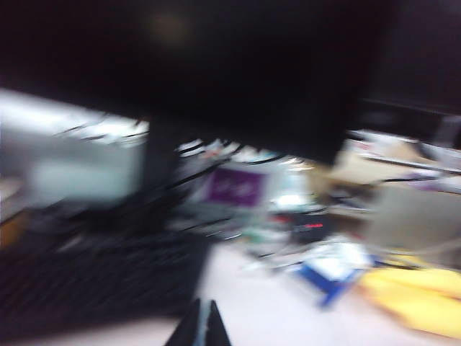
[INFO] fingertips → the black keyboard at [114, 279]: 16.7 inches
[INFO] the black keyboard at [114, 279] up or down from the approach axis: down
